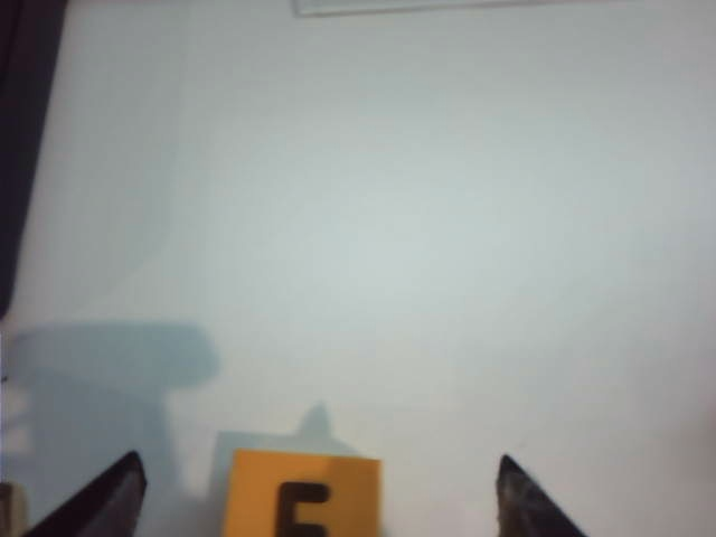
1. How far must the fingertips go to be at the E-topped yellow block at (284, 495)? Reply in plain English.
Measured from the fingertips, the E-topped yellow block at (284, 495) is 84 millimetres away.
